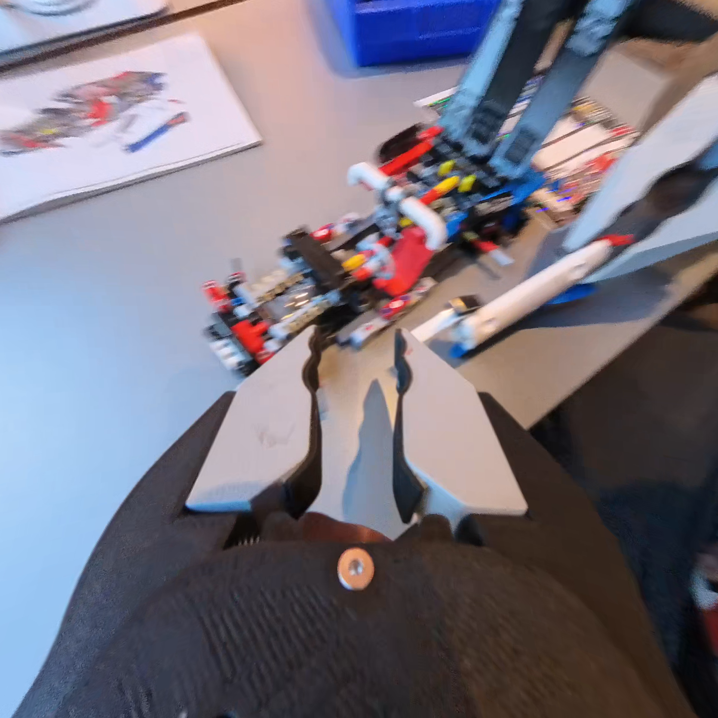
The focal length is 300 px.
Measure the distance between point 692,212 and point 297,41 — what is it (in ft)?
1.407

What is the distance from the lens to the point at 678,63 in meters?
0.344

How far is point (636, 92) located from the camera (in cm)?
32.4

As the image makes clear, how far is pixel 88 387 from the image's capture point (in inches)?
7.89

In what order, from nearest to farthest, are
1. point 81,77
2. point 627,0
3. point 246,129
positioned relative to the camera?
1. point 627,0
2. point 246,129
3. point 81,77

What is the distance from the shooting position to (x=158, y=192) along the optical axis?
0.262 meters

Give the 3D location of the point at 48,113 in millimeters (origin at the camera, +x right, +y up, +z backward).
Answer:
(-297, 235, -288)

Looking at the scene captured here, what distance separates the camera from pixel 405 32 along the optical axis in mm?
303

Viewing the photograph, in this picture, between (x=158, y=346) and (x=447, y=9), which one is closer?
(x=158, y=346)

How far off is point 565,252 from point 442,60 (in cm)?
31.7

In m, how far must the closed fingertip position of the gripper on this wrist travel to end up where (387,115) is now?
0.280

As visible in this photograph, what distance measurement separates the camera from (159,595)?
0.047 m

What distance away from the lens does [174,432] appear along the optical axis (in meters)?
0.191

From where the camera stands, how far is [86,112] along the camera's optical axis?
0.291 m

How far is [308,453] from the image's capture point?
0.243ft

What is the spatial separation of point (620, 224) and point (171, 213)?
33.7 centimetres

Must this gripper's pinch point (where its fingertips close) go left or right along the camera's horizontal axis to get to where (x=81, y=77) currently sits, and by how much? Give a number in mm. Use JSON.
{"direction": "left", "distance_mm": 286}

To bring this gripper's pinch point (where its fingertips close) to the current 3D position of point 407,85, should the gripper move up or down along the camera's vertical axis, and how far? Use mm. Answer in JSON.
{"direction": "up", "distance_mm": 279}

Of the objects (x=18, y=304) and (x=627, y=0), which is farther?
(x=18, y=304)

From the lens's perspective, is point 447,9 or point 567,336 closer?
point 567,336

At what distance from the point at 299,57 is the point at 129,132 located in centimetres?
20.2

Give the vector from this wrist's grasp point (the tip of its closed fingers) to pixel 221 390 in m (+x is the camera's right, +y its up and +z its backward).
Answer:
(-0.092, -0.036, -0.049)

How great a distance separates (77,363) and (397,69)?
420 millimetres

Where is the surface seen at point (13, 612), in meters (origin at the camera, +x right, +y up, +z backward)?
(-0.180, -0.132, -0.157)

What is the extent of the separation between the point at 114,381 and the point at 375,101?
1.163 ft

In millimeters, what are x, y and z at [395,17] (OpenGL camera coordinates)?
(36, 330, -290)

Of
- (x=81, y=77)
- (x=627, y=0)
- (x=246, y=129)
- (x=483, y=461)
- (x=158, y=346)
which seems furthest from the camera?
(x=81, y=77)
